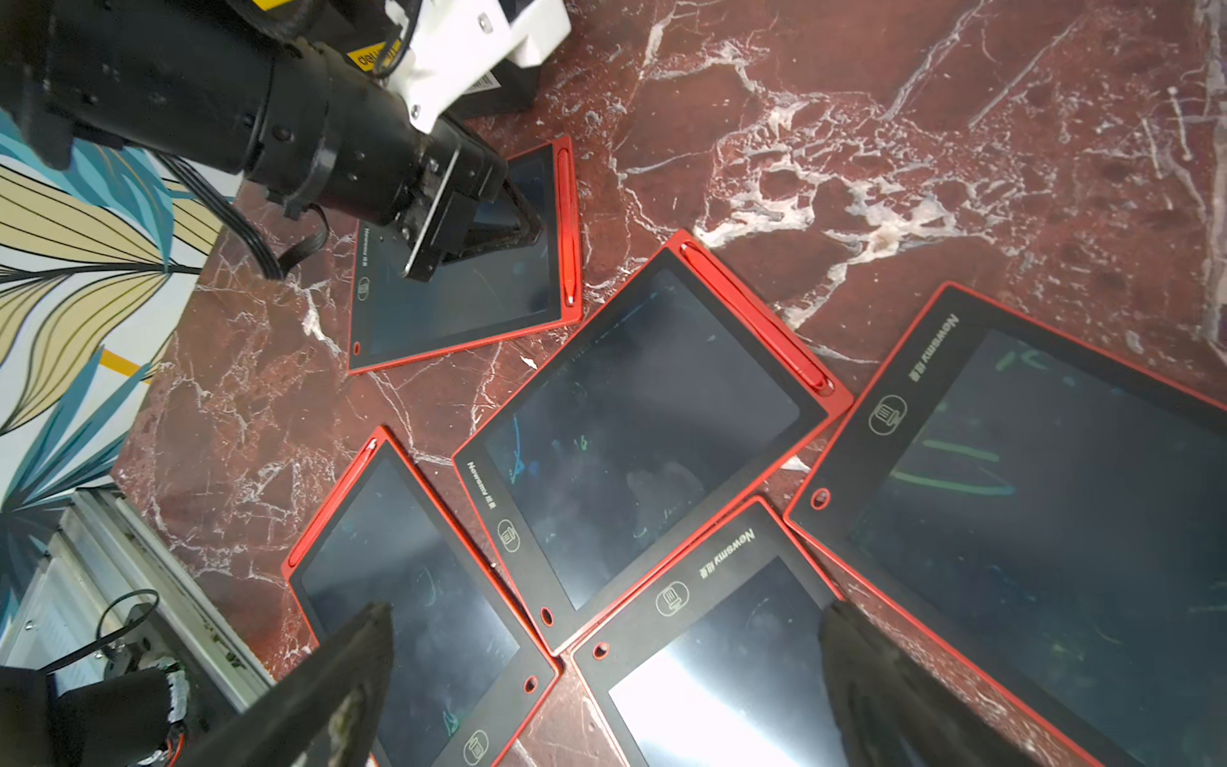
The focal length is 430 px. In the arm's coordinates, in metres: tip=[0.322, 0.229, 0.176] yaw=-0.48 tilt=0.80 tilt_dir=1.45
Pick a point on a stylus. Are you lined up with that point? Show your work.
Stylus: at (717, 280)
Going straight down, the gripper lands at: (703, 554)
Offset right in the picture ≈ 0.018 m
Offset up in the picture ≈ 0.149 m
Picture right, in the arm's axes = (cos(yaw), sin(yaw)) = (cos(-0.48), sin(-0.48)) = (0.887, -0.462)
Picture up, in the arm's axes = (-sin(yaw), cos(yaw)) = (0.462, 0.887)
Move = offset right · picture right + offset up · picture up = 0.018 · (0.887, -0.462) + 0.149 · (0.462, 0.887) = (0.085, 0.124) m
Goal = tip + move = (0.322, 0.229) + (0.085, 0.124) = (0.407, 0.353) m
Distance to move = √(0.085² + 0.124²) = 0.150 m
Lined up (within 0.02 m)? 0.150 ≥ 0.02, so no
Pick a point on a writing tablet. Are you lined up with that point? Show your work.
Writing tablet: at (684, 392)
Going straight down, the gripper lands at: (703, 554)
Offset right in the picture ≈ -0.006 m
Offset up in the picture ≈ 0.086 m
Picture right, in the arm's axes = (cos(yaw), sin(yaw)) = (cos(-0.48), sin(-0.48)) = (0.887, -0.462)
Picture up, in the arm's axes = (-sin(yaw), cos(yaw)) = (0.462, 0.887)
Move = offset right · picture right + offset up · picture up = -0.006 · (0.887, -0.462) + 0.086 · (0.462, 0.887) = (0.034, 0.079) m
Goal = tip + move = (0.322, 0.229) + (0.034, 0.079) = (0.356, 0.308) m
Distance to move = √(0.034² + 0.079²) = 0.086 m
Lined up (within 0.02 m)? 0.086 ≥ 0.02, so no
